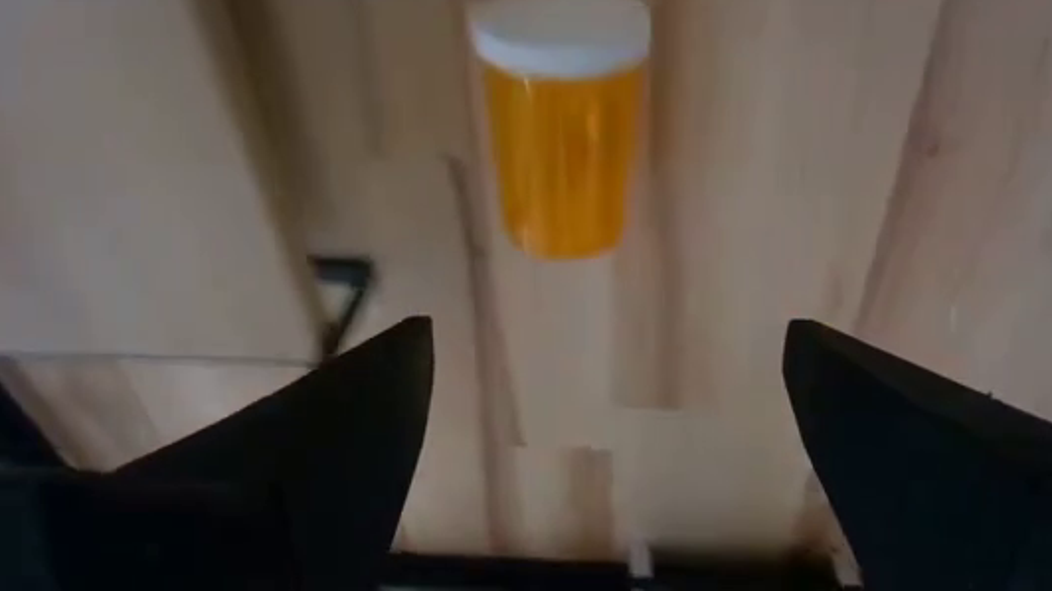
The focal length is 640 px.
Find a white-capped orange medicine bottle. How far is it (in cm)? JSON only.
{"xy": [562, 36], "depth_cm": 15.7}
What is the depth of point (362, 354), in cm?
8.7
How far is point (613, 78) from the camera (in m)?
0.154
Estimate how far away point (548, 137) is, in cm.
16.1
